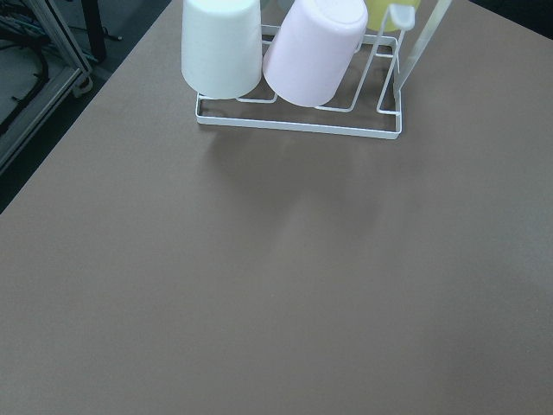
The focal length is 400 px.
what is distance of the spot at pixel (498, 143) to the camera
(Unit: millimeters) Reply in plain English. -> 465 mm or so.
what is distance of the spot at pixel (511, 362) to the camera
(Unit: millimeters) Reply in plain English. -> 390 mm or so.
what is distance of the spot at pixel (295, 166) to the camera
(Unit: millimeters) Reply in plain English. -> 437 mm or so.
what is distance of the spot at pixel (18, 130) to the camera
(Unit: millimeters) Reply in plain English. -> 1180 mm or so.
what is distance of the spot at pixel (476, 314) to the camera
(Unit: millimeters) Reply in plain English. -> 402 mm or so.
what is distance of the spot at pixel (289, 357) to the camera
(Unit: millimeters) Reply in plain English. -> 376 mm or so.
